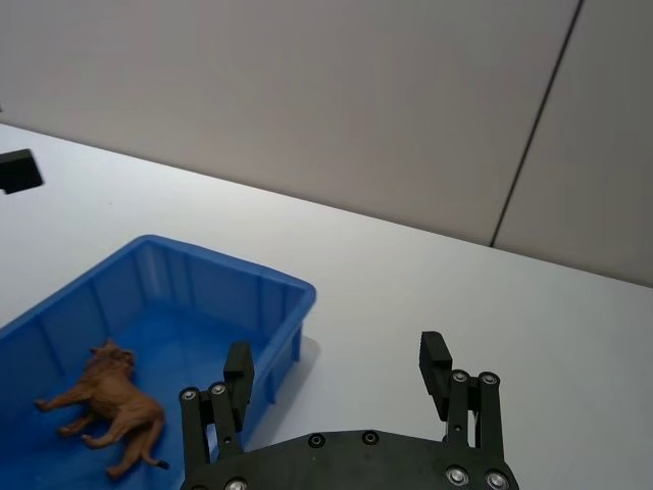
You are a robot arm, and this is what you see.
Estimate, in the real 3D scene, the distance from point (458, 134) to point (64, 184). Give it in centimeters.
54.9 centimeters.
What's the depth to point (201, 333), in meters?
0.368 meters.
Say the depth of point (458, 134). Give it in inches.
18.9 inches.
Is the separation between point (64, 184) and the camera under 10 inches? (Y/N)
N.
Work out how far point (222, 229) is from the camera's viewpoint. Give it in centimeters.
51.9 centimeters.
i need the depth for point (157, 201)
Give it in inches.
22.1 inches.
